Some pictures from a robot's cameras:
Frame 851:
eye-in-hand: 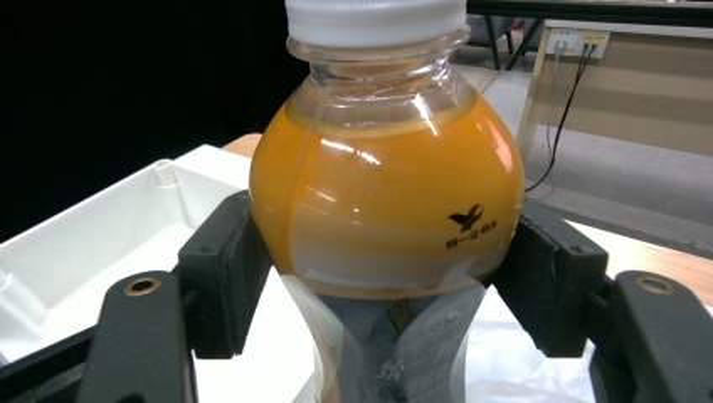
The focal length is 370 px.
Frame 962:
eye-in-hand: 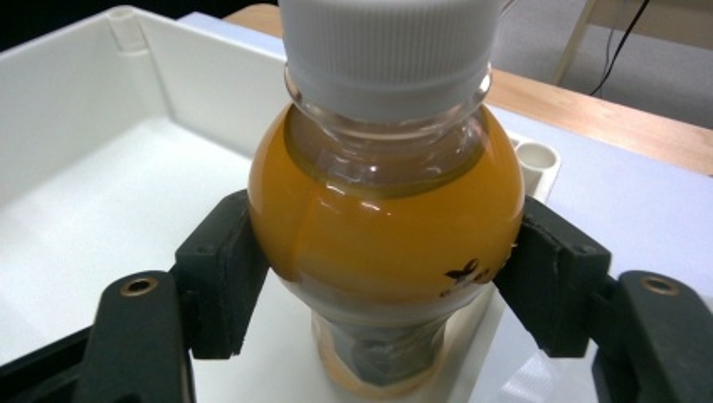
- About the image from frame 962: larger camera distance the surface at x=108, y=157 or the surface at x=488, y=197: the surface at x=108, y=157
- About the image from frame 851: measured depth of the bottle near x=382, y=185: 6.5 centimetres
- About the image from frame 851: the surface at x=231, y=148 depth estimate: 63.2 centimetres
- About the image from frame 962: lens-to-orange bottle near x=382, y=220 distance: 6.7 centimetres
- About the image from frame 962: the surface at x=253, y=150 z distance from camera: 26.9 centimetres
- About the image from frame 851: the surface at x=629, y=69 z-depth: 114.7 centimetres
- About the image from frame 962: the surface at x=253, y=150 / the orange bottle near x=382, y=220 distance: 22.2 centimetres
